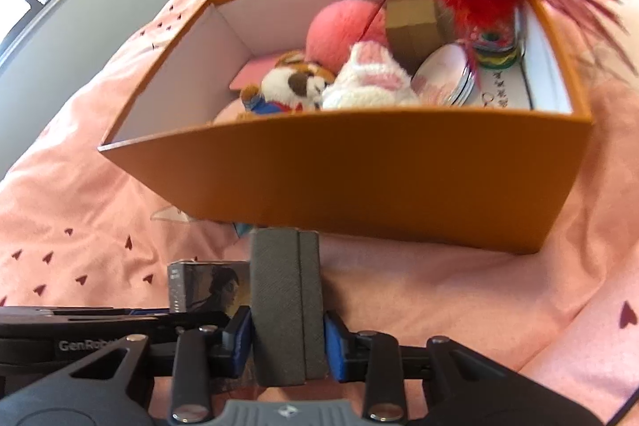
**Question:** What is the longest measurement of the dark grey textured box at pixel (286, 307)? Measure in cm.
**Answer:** 6.7

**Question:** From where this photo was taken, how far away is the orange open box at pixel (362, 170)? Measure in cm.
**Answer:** 14.7

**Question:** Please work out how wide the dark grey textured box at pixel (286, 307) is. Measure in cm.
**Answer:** 3.0

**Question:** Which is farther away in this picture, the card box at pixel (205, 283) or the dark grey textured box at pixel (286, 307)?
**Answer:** card box

